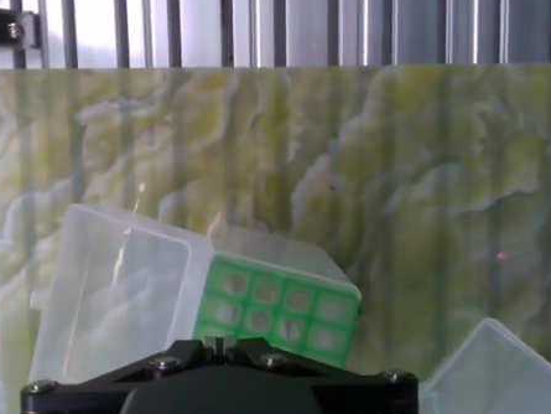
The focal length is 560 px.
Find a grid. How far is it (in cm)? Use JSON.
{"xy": [280, 306], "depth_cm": 29.9}
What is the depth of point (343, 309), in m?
0.300
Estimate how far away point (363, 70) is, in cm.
41.5
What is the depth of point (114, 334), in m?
0.444
